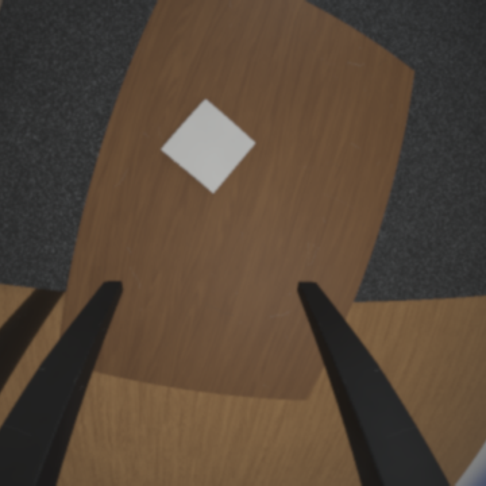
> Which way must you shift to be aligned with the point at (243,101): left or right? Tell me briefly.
Right.
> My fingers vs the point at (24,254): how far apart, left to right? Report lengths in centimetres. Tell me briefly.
Best guess: 23 cm left.
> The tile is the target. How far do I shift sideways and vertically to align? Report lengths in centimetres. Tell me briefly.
0 cm left and 2 cm up.
